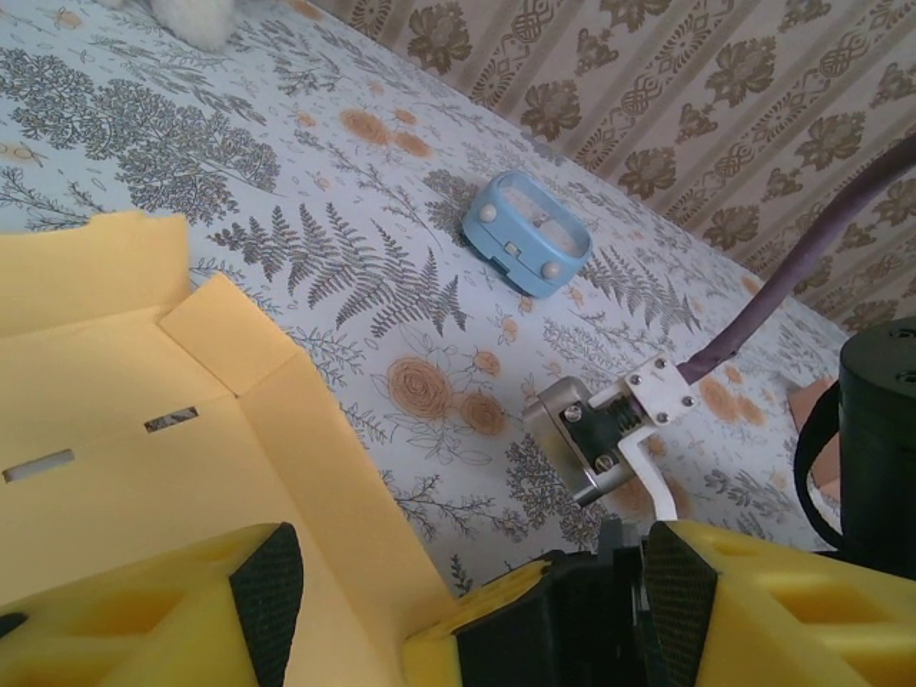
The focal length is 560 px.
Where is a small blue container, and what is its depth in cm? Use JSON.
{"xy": [536, 242], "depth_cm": 37.5}
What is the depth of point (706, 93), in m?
0.587
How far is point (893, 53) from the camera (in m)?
0.548
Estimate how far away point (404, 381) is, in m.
0.307
